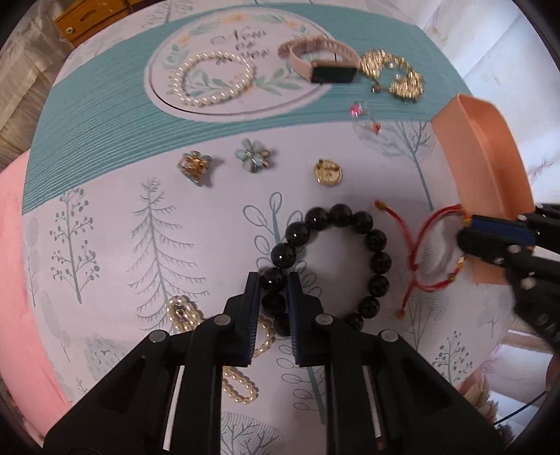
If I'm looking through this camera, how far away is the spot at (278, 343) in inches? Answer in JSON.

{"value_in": 5.0}

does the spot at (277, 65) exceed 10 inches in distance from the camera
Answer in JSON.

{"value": false}

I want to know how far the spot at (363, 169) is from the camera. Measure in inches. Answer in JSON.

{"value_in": 5.8}

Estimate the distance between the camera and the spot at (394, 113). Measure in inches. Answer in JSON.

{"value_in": 6.3}

